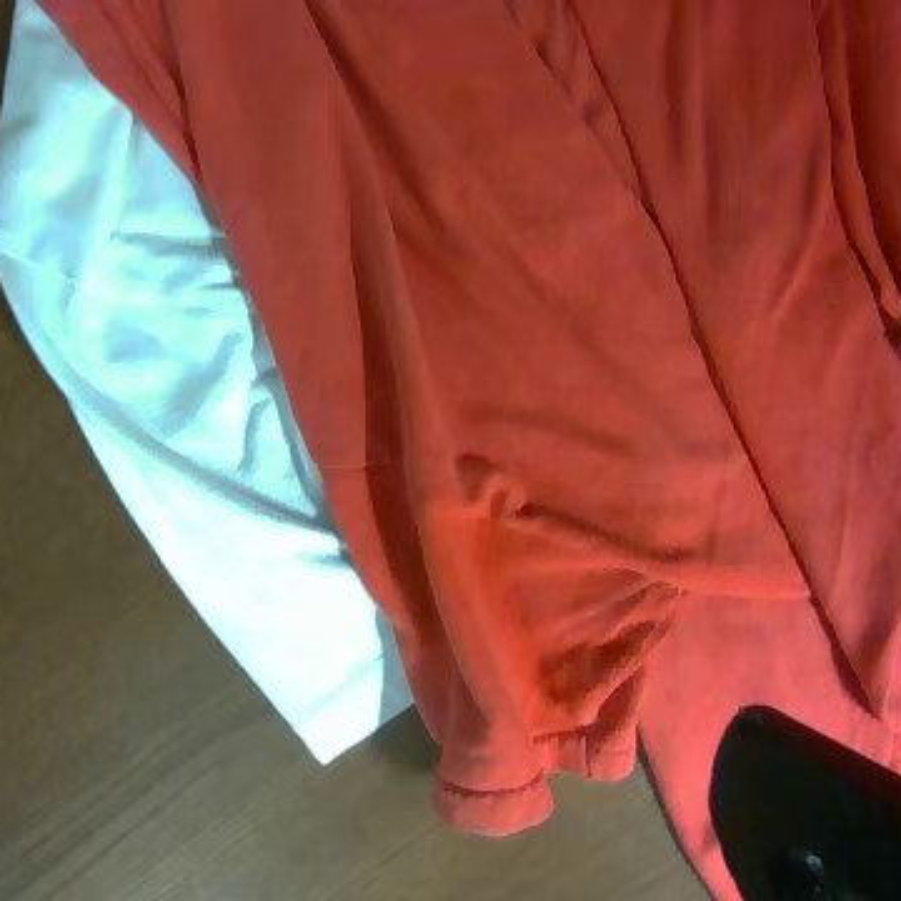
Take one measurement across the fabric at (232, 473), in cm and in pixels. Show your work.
Real span ≈ 25.0 cm
Edges: (5, 83), (379, 725)
Span in the image = √((379 − 5)² + (725 − 83)²) = 743 px
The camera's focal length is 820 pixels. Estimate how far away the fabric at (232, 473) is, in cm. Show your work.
Distance from the camera = focal length × real span ÷ span in the image = 820 × 25.0 ÷ 743 = 27.6 cm
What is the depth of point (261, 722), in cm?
30.4
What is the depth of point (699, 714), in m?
0.29
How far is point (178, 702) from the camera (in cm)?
30.3
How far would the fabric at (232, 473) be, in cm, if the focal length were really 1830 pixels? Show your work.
Distance from the camera = focal length × real span ÷ span in the image = 1830 × 25.0 ÷ 743 = 61.6 cm
